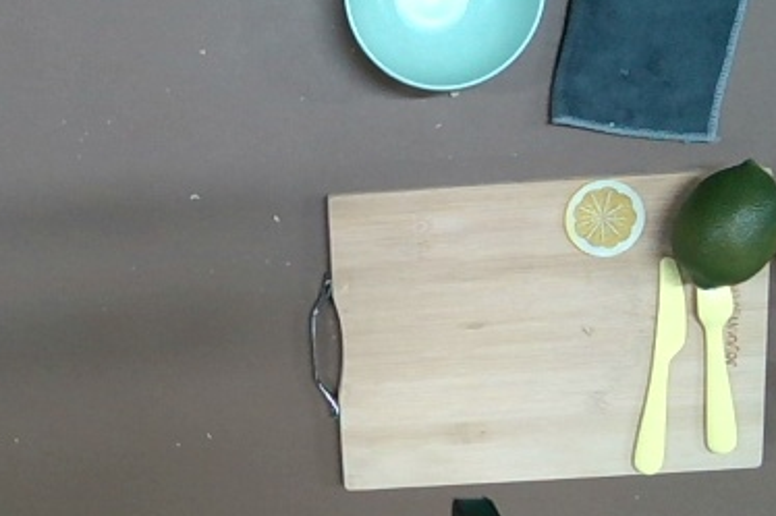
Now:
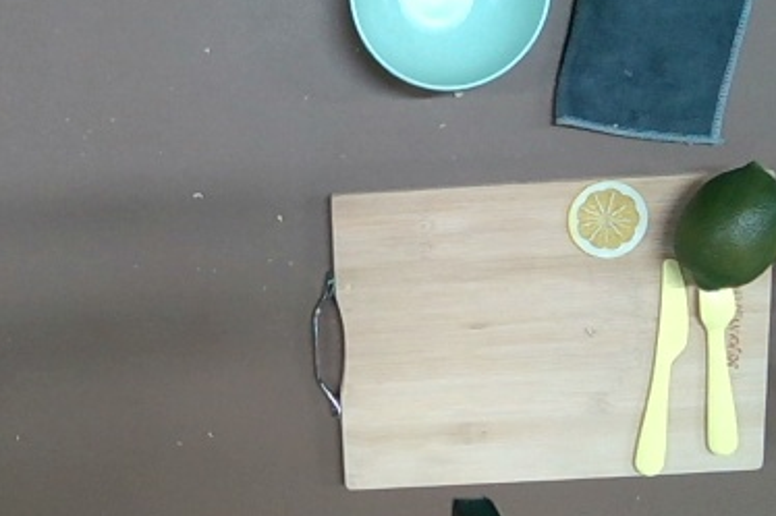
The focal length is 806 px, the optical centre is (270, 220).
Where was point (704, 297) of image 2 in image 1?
[702, 295]
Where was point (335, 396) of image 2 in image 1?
[333, 397]
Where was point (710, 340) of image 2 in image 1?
[708, 338]
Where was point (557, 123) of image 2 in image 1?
[553, 122]
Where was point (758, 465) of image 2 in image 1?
[757, 463]
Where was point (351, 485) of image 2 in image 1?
[350, 486]
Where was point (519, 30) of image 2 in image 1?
[514, 29]
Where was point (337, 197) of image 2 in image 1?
[333, 198]
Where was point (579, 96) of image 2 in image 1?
[575, 95]
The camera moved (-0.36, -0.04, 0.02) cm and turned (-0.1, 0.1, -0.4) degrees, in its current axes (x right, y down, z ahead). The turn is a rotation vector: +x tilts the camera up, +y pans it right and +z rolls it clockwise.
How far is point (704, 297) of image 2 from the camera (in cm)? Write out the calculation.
Same point in image 1: (702, 295)
Lens distortion: small
Corrected for the turn = (702, 295) rotated by (0.1, -0.1, 0.4) degrees = (700, 297)
Parallax in x = 700 - 704 = -4 px, too small to triangulate
Depth by eye: about 59.9 cm
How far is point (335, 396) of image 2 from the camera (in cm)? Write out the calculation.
Same point in image 1: (333, 397)
Lens distortion: small
Corrected for the turn = (333, 397) rotated by (0.1, -0.1, 0.4) degrees = (330, 396)
Parallax in x = 330 - 335 = -5 px, too small to triangulate
Depth by eye: about 63.1 cm
